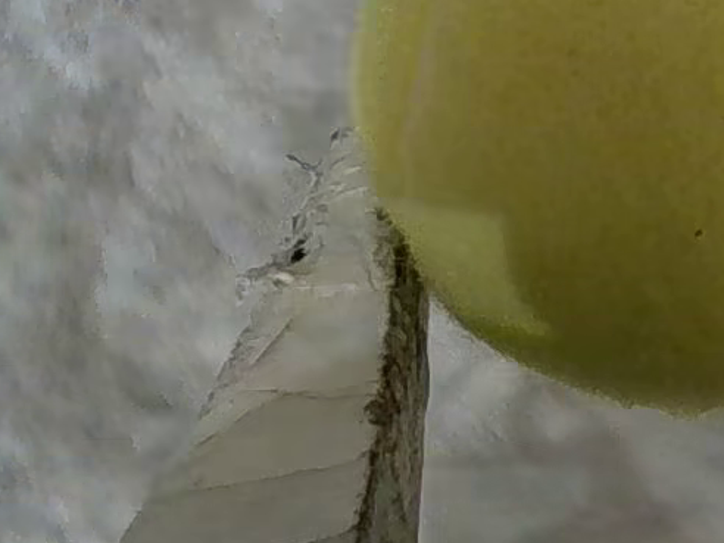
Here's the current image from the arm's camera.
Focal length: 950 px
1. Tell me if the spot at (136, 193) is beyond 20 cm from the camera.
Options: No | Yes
Yes
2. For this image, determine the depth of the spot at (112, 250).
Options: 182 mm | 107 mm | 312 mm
312 mm
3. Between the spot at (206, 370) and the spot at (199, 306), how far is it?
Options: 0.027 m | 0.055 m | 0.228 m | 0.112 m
0.027 m
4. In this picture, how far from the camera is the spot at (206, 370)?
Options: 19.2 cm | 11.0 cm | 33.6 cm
33.6 cm
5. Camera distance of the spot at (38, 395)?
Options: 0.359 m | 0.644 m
0.359 m
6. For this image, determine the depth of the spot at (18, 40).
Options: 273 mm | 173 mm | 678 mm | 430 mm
273 mm
